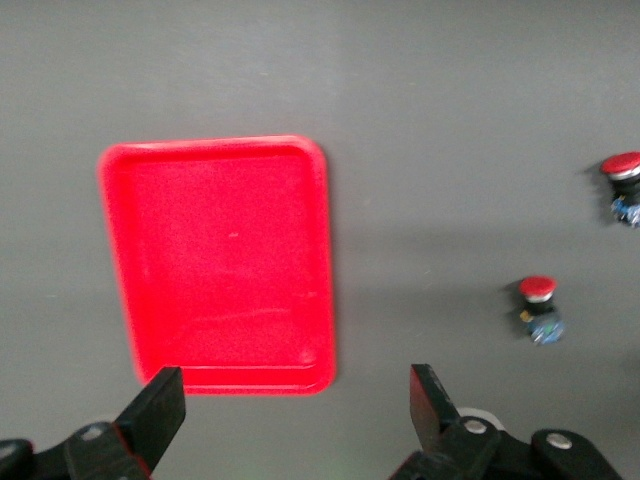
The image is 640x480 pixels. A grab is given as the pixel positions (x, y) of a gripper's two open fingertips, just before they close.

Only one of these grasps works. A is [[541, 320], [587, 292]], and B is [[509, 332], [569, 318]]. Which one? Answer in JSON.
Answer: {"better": "B", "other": "finger_hits_object"}

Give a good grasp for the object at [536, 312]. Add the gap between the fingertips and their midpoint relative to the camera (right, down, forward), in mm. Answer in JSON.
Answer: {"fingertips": [[509, 312], [560, 302]], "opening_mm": 61, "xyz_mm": [264, 79, 480]}

